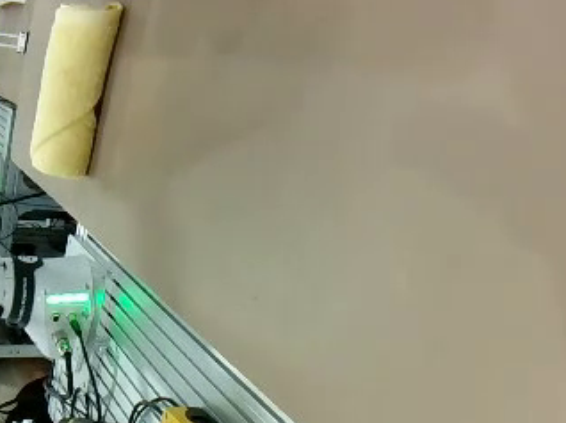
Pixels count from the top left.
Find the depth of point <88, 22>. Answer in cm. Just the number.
71.1
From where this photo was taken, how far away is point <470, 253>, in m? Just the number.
0.314
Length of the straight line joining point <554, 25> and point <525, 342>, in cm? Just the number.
14.9
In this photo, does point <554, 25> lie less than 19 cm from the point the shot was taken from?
no
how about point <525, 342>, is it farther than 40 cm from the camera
no
